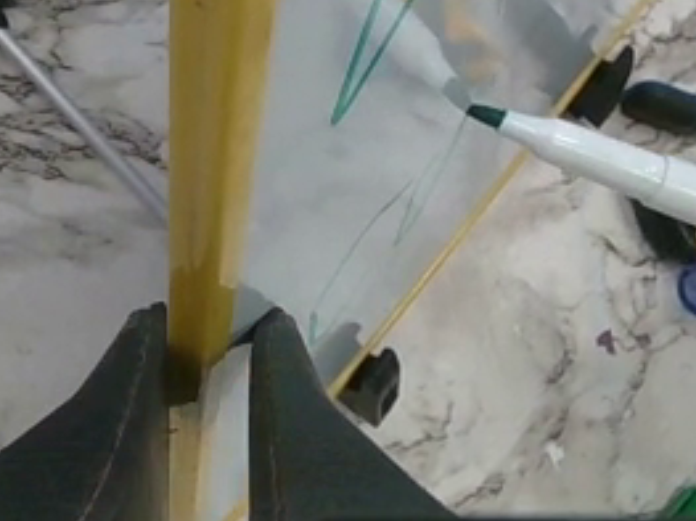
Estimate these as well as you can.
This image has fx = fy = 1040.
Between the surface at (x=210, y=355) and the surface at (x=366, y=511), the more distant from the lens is the surface at (x=210, y=355).
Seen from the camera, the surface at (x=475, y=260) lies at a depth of 35.7 cm.
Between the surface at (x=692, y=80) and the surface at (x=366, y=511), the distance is 37.2 cm.
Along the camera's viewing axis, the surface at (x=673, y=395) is 39.1 cm out.
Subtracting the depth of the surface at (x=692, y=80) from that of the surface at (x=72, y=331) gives -13.0 cm.
